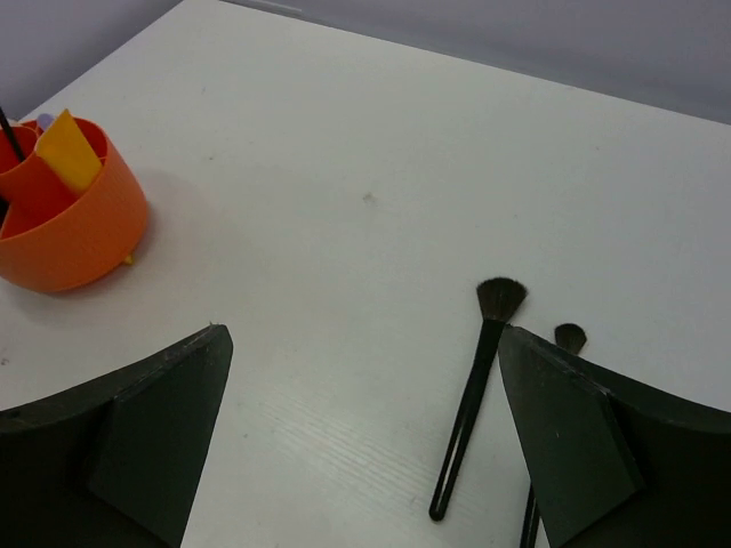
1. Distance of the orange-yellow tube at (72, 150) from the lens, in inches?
From where the picture was taken, the orange-yellow tube at (72, 150) is about 13.4 in away.
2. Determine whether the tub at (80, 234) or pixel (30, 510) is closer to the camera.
Of the two, the tub at (80, 234) and pixel (30, 510), the one nearest the camera is pixel (30, 510).
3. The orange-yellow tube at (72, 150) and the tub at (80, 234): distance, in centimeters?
The orange-yellow tube at (72, 150) and the tub at (80, 234) sit about 6.7 cm from each other.
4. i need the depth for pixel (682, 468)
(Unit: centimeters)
The distance between the lens and pixel (682, 468) is 6.2 cm.
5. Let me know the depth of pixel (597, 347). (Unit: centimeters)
Pixel (597, 347) lies at roughly 34.4 cm from the camera.
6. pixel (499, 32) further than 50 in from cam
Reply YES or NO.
NO
